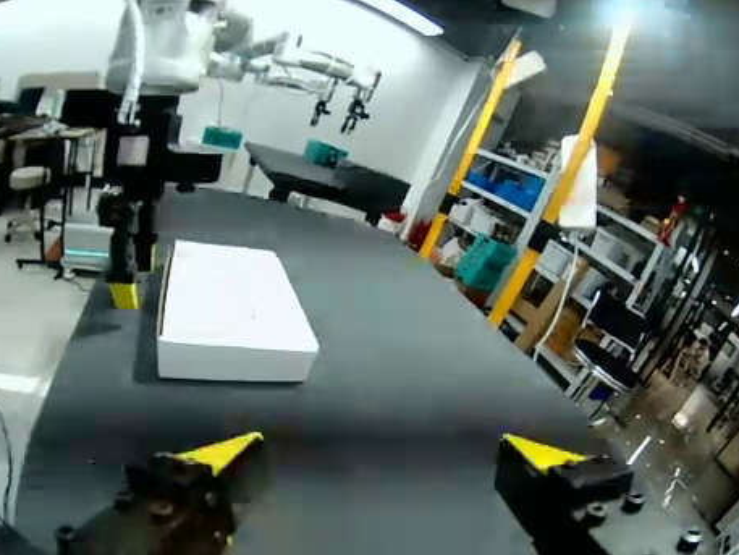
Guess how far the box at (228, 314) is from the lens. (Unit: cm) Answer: 29.2
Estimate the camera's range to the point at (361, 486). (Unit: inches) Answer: 8.9
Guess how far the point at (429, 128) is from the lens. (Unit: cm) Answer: 345.4
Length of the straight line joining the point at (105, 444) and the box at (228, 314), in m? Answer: 0.162
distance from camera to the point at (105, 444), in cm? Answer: 16.0
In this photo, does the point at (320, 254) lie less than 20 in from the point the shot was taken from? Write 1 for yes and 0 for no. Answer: 0
